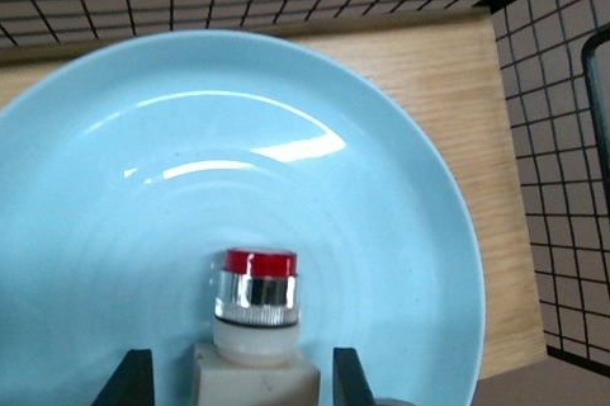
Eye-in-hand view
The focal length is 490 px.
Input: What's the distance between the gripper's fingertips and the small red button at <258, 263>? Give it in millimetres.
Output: 37mm
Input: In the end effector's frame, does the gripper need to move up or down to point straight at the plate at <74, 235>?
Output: up
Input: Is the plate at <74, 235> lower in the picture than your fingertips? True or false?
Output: false
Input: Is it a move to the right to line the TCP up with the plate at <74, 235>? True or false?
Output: false
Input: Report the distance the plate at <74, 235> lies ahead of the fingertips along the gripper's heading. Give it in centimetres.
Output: 2.5cm
